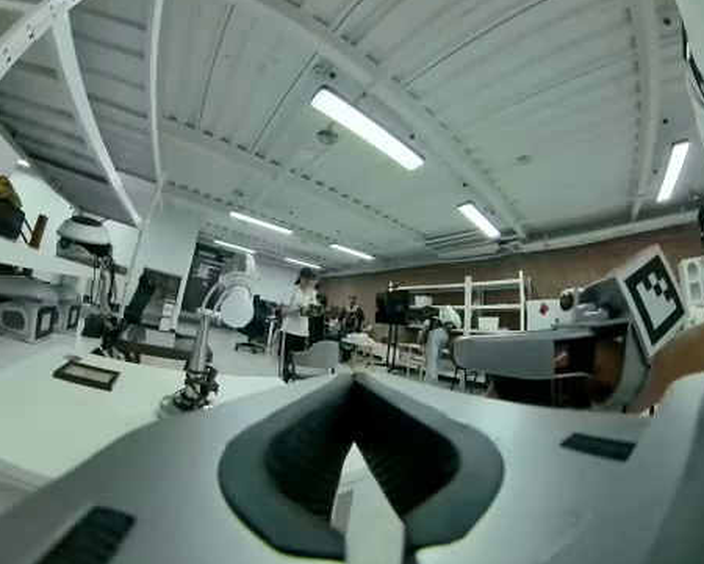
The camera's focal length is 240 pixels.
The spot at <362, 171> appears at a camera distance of 286 cm.
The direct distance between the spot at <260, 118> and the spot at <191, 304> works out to 482 cm.
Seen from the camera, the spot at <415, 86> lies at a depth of 153 cm.
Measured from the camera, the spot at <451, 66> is 129 cm away.
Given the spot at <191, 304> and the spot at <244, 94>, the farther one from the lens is the spot at <191, 304>.
